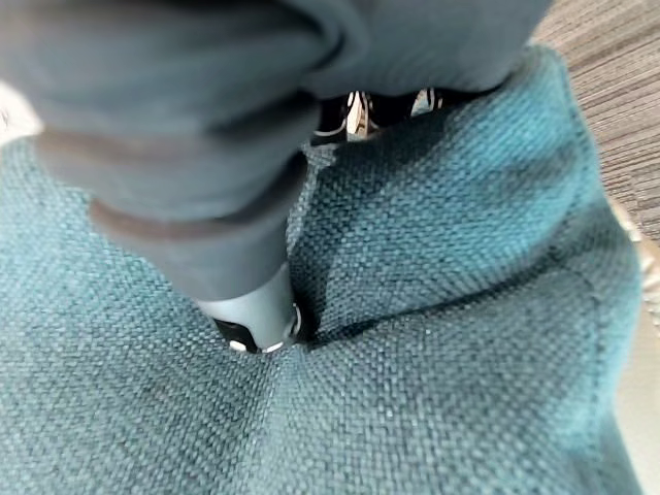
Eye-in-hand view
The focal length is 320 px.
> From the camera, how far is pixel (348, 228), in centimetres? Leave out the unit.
9.9
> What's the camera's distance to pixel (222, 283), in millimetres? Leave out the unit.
74
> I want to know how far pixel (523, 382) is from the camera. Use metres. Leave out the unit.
0.077
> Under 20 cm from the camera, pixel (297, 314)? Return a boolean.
true
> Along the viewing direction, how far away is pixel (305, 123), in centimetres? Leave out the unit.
6.3
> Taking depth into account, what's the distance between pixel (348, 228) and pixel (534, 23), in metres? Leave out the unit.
0.060
